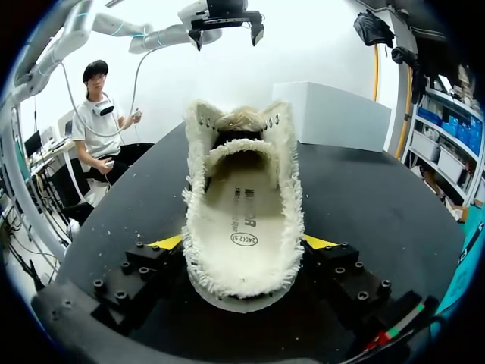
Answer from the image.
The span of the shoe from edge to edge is seven centimetres.
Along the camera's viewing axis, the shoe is seventeen centimetres out.
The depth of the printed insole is twelve centimetres.
